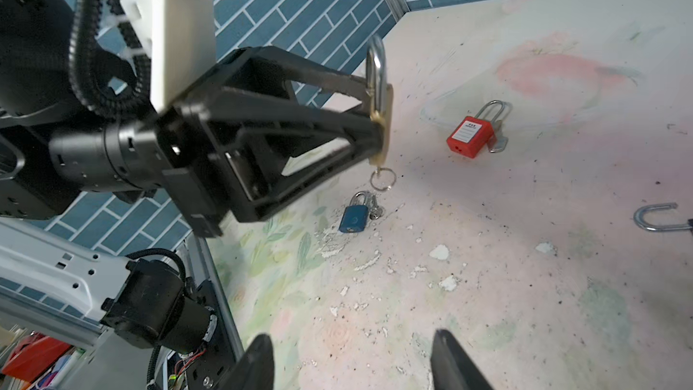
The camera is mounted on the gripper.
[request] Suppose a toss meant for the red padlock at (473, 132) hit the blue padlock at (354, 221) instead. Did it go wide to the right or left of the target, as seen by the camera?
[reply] left
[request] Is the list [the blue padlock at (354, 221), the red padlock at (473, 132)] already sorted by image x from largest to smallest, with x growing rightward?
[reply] no
